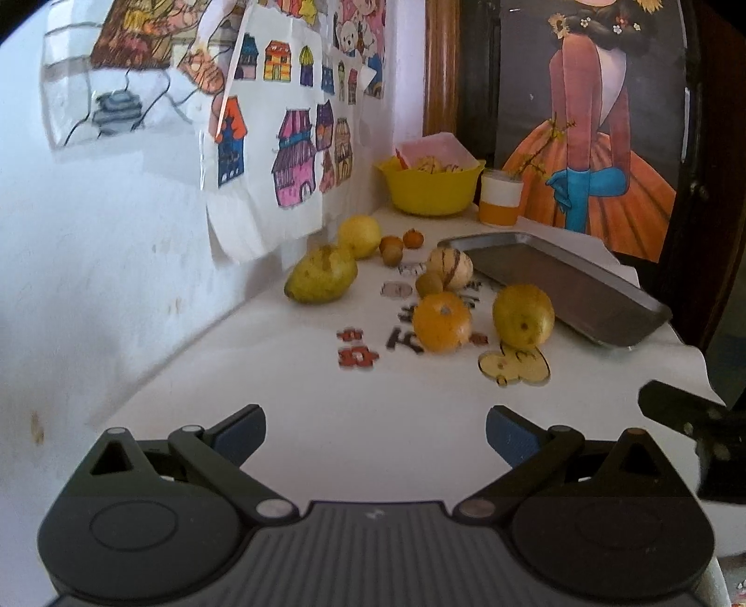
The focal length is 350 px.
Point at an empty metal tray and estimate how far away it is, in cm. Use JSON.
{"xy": [560, 284], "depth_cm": 39.6}
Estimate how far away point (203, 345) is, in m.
0.258
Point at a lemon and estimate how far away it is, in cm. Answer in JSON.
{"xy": [359, 235], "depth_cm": 41.2}
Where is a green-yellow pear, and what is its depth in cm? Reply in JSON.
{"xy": [321, 275], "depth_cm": 30.5}
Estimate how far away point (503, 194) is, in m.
0.571
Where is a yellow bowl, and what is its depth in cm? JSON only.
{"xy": [431, 186], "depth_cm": 56.3}
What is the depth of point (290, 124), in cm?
31.1
